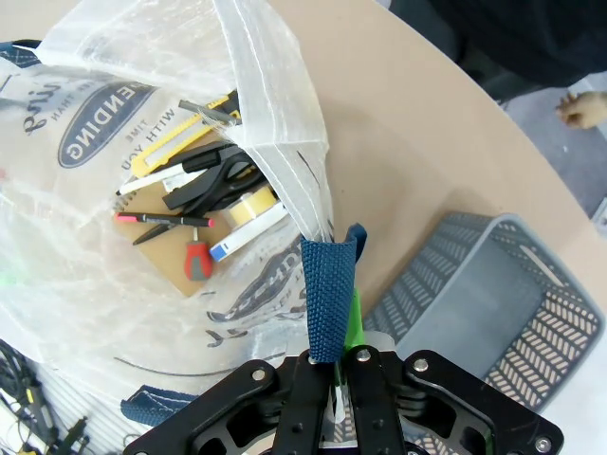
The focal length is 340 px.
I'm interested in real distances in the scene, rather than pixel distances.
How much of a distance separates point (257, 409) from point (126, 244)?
33.9 cm

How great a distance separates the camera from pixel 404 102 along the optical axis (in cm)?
35.8

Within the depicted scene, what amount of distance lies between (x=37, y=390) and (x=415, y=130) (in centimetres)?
94.1

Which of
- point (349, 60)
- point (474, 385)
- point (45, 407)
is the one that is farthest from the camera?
point (45, 407)

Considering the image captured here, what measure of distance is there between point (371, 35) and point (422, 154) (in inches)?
5.92

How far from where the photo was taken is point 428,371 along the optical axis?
9.6cm

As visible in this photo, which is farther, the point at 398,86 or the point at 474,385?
the point at 398,86

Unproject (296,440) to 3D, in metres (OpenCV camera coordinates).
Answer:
(-0.002, 0.050, 0.073)

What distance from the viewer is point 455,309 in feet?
1.32

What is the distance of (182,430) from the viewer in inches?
3.07

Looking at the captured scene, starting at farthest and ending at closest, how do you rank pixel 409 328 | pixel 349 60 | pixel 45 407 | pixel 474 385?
pixel 45 407 > pixel 349 60 > pixel 409 328 > pixel 474 385

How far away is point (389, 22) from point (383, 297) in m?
0.33

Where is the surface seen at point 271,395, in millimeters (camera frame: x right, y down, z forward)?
(-10, 49, 97)

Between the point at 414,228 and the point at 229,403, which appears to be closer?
the point at 229,403

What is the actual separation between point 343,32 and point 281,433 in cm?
39.1

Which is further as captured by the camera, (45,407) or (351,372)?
(45,407)

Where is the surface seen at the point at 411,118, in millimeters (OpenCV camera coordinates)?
(121, -132, 361)

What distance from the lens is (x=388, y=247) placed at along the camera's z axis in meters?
0.39

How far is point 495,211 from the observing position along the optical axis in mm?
380

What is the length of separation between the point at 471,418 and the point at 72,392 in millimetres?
854

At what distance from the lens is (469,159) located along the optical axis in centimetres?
36.9

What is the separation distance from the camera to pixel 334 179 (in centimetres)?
37.3

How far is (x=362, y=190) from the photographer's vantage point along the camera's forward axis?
377 mm
